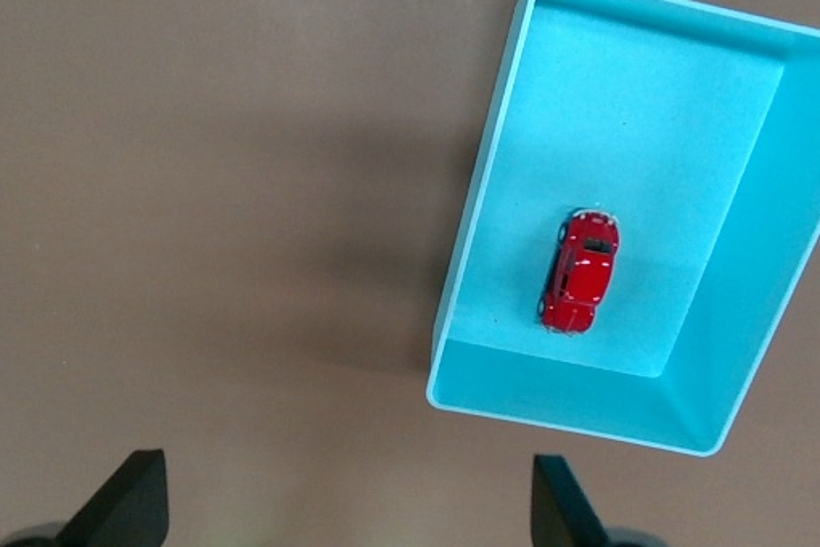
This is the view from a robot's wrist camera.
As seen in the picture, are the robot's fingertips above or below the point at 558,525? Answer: above
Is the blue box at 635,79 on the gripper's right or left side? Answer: right
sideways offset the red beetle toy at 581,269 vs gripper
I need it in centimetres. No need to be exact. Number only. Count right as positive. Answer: 16
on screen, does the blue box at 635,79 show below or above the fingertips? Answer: above
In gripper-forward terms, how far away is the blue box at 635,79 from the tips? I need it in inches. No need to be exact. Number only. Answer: 14
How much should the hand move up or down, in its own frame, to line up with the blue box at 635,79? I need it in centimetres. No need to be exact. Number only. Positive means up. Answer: 15
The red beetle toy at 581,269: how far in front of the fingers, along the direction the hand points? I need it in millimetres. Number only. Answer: 343
